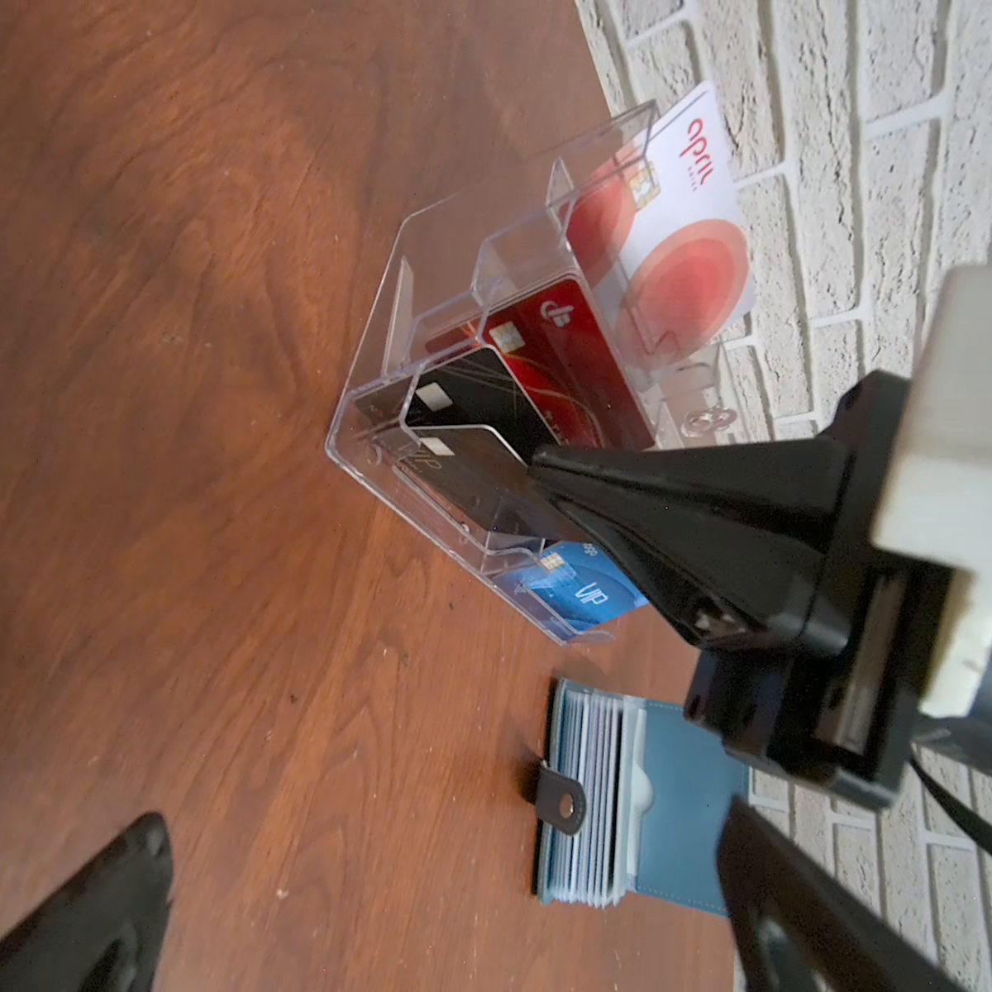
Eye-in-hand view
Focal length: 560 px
Q1. What's the fingertip-to-target distance if the target is the black card at pixel (459, 480), in cm? Roughly is fine.
A1. 13

